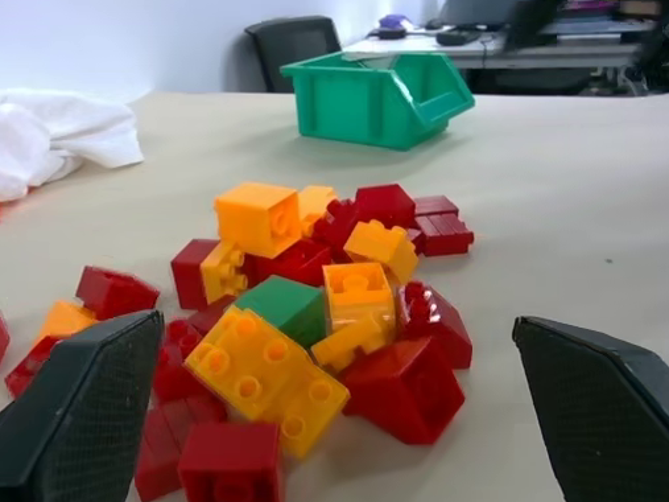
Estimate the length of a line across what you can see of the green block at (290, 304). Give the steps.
True size ~ 3.7 cm
Endpoints: (257, 285), (324, 325)
Apparent size = sqrt((324 - 257)**2 + (325 - 285)**2) = 78 px
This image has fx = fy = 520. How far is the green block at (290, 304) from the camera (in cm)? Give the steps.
Distance = focal length * true size / apparent size = 520 * 3.7 / 78 = 24.7 cm
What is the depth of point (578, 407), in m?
0.080
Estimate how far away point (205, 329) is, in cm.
24.8
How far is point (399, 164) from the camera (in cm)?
50.4
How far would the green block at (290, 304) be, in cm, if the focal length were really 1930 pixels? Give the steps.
Distance = focal length * true size / apparent size = 1930 * 3.7 / 78 = 91.6 cm
